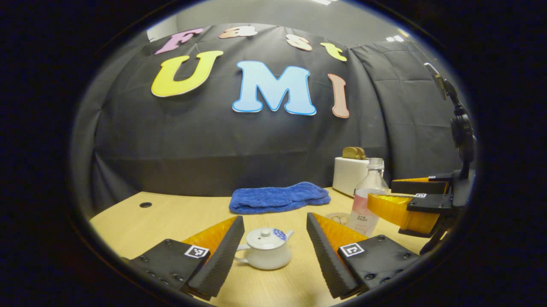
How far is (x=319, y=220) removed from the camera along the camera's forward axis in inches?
4.67

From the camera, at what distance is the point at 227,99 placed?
1.652 ft

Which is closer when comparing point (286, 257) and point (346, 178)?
point (286, 257)

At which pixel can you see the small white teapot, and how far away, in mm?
(264, 254), 154 mm

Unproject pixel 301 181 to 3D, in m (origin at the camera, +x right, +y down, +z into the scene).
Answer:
(0.131, 0.122, 0.616)

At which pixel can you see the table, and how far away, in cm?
(171, 213), 32.0 cm

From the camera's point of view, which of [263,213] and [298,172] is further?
[298,172]

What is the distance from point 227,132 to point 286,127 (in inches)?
9.99

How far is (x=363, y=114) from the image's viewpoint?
679mm

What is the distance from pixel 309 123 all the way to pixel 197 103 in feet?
1.680

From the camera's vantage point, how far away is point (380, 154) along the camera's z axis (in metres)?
0.652

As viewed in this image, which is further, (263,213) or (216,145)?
(216,145)

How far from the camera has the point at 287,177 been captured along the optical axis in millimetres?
595

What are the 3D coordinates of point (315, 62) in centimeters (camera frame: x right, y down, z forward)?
(24.8, -65.3, 59.6)

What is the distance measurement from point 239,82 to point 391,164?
100.3 centimetres

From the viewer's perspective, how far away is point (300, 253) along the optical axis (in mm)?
208

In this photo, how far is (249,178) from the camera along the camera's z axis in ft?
1.815

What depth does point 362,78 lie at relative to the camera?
647 mm

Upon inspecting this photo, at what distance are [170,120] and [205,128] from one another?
18.1 cm
